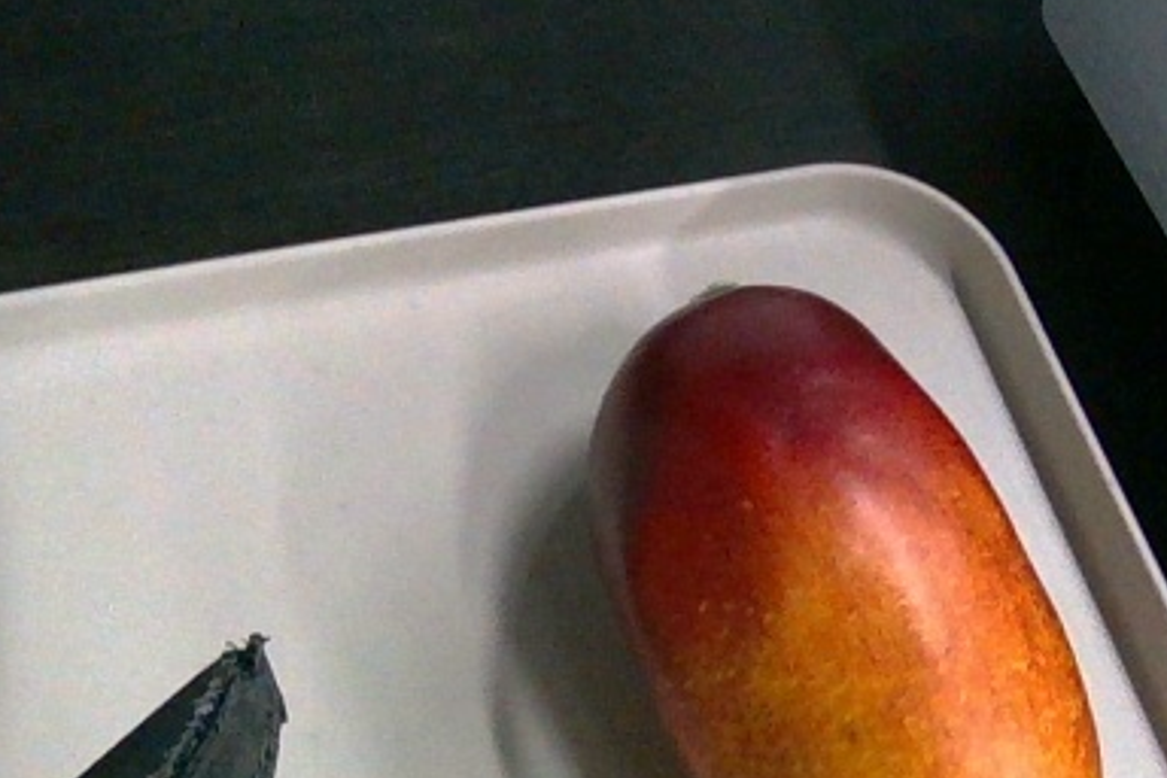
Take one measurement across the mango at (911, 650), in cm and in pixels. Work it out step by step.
Actual size: about 5.3 cm
Edges: (686, 756), (1044, 589)
Size in the image = sqrt((1044 - 686)^2 + (756 - 589)^2) = 395 px
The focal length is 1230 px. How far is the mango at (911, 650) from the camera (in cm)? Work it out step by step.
Distance = focal length * actual size / size in the image = 1230 * 5.3 / 395 = 16.5 cm
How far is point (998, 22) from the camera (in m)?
0.297
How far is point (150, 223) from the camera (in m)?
0.250
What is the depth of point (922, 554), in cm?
15.8
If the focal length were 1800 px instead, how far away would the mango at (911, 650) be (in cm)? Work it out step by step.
Distance = focal length * actual size / size in the image = 1800 * 5.3 / 395 = 24.2 cm
